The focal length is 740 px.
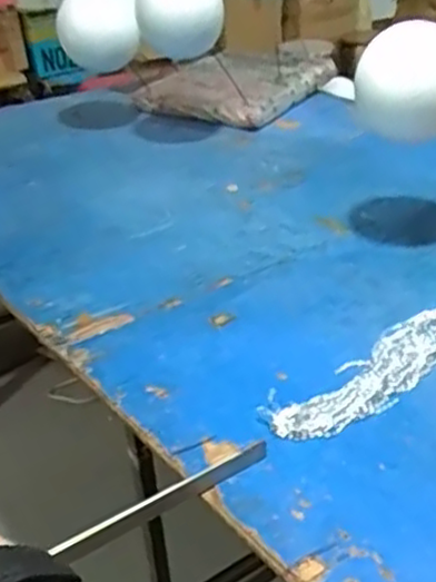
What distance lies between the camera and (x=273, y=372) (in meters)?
1.066

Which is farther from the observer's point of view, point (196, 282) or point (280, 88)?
point (280, 88)

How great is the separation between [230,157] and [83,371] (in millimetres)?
920

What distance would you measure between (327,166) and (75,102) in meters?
0.878

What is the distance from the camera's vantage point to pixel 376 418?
966 millimetres

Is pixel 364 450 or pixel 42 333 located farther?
pixel 42 333

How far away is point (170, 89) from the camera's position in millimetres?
2267

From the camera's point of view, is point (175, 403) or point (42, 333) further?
point (42, 333)

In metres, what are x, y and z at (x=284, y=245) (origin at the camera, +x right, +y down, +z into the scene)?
(0.129, -0.085, 1.426)

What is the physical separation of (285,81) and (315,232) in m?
0.899

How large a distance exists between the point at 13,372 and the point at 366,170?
49.70 inches

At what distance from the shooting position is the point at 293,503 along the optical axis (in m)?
0.836

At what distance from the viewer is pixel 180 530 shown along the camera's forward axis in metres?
0.837

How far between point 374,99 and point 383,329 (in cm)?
40.6

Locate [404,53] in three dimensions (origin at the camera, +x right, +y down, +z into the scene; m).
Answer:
(0.310, -0.389, 1.240)

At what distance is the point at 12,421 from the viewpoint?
2244 millimetres

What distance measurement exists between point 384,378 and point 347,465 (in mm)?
186

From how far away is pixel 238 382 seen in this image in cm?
104.3

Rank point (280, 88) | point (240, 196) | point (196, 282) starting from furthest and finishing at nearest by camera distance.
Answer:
point (280, 88), point (240, 196), point (196, 282)

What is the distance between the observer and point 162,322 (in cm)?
118.7

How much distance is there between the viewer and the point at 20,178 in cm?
179.5

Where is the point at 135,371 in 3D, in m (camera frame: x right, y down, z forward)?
(-0.118, 0.117, 1.074)

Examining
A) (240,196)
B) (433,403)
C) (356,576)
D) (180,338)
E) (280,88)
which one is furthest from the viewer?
(280,88)
